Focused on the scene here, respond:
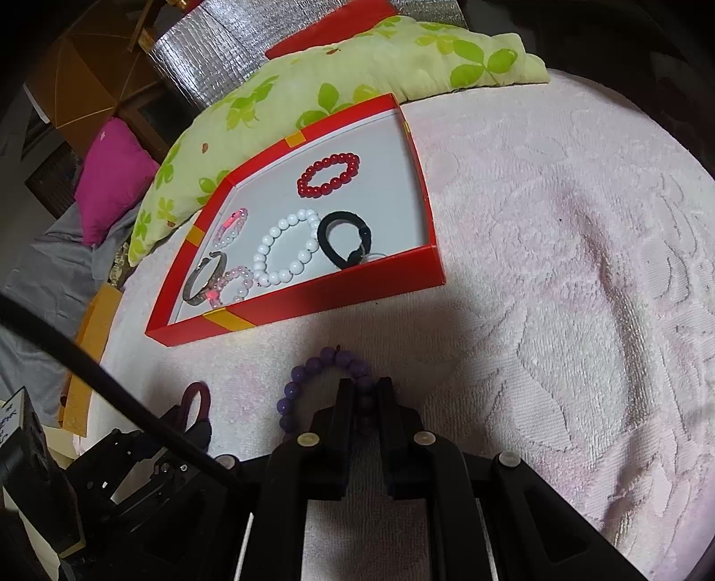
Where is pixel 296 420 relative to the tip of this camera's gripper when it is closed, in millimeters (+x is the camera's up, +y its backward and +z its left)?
(-18, -2, 36)

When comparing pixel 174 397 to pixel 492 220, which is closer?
pixel 492 220

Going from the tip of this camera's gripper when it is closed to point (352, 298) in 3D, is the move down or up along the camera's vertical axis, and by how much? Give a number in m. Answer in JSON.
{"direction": "up", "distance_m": 0.045}

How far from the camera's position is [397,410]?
3.68 inches

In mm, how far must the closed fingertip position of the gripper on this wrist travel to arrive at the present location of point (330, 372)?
22

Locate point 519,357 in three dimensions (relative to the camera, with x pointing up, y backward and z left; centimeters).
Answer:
(-1.9, -10.5, -6.8)

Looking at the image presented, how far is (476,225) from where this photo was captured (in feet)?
0.491

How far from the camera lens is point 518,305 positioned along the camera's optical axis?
116mm

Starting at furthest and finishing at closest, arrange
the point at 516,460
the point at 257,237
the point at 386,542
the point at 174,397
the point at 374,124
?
the point at 374,124
the point at 257,237
the point at 174,397
the point at 386,542
the point at 516,460

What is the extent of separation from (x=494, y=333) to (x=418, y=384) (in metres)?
0.042

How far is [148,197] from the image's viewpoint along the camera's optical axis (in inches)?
17.45

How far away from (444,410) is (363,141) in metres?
0.266

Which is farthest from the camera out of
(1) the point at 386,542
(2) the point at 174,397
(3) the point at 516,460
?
(2) the point at 174,397

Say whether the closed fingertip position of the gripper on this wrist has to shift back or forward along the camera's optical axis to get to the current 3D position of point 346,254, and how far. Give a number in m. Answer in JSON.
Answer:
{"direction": "forward", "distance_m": 0.042}

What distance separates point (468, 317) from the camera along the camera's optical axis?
0.124 metres

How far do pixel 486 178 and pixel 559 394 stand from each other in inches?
6.02

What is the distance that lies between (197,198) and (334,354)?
433mm

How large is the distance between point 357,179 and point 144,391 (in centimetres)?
30.5

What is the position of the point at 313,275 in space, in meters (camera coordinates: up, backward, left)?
(0.025, -0.175, 0.032)

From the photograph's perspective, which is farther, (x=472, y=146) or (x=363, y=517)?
(x=472, y=146)

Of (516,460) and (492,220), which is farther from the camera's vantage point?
(492,220)

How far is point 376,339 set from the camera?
0.453 ft

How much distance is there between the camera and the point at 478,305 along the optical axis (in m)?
0.125

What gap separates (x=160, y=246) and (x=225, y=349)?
1.464ft

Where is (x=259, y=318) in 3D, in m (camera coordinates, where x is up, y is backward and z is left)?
(-0.003, -0.168, 0.066)

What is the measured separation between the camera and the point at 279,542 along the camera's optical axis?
0.040 m

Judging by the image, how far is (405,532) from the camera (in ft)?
0.286
